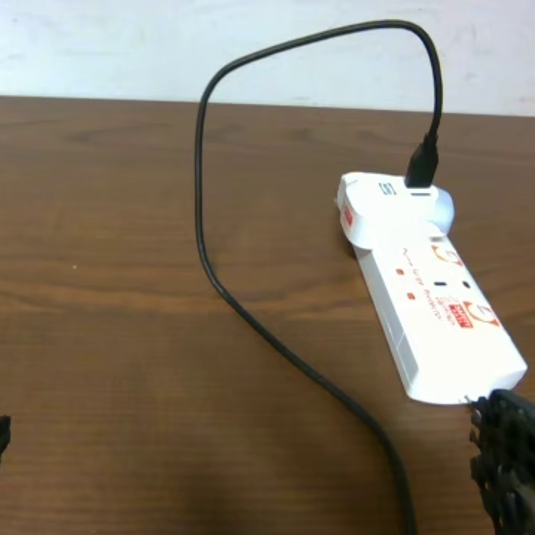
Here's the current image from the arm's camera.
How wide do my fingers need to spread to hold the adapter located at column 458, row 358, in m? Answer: ~0.057 m
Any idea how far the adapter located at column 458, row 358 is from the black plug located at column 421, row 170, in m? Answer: ~0.128 m
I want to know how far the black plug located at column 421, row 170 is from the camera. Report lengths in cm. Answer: ~30.7 cm
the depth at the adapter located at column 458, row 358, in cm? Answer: ~23.8 cm
